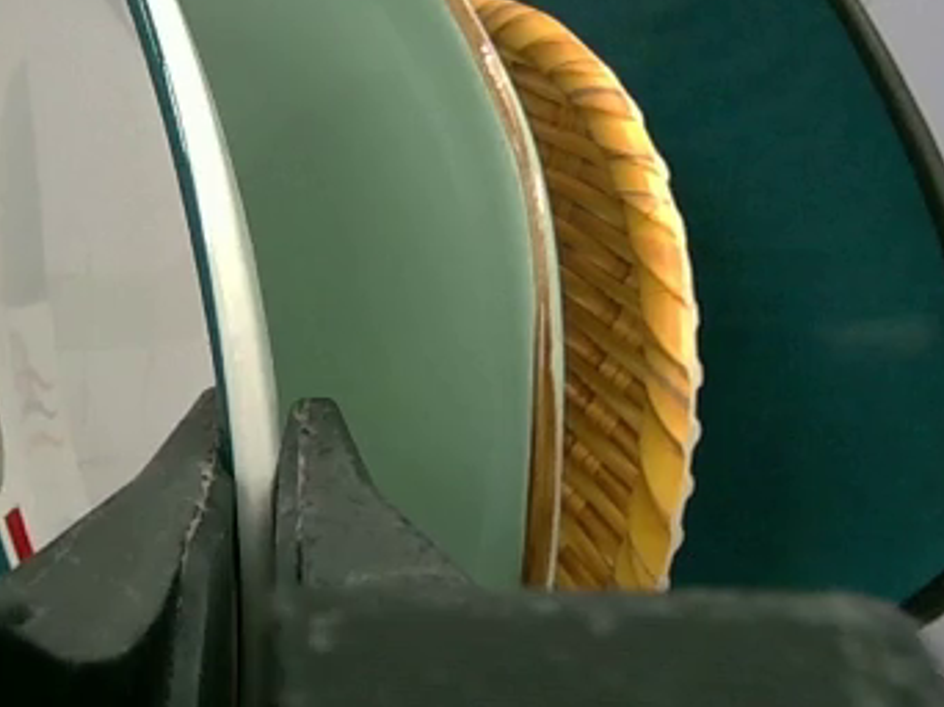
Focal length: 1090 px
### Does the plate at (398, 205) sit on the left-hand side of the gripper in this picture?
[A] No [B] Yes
A

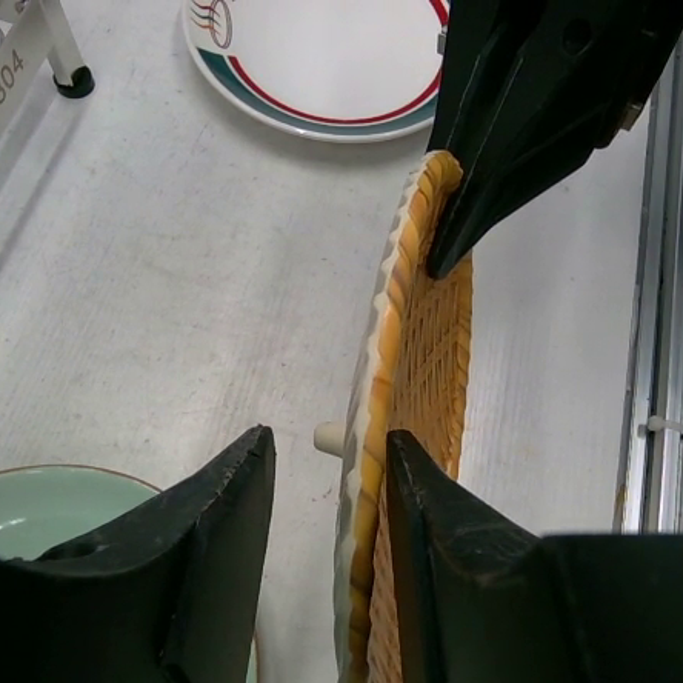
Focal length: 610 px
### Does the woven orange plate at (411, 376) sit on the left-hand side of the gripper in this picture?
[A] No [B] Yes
A

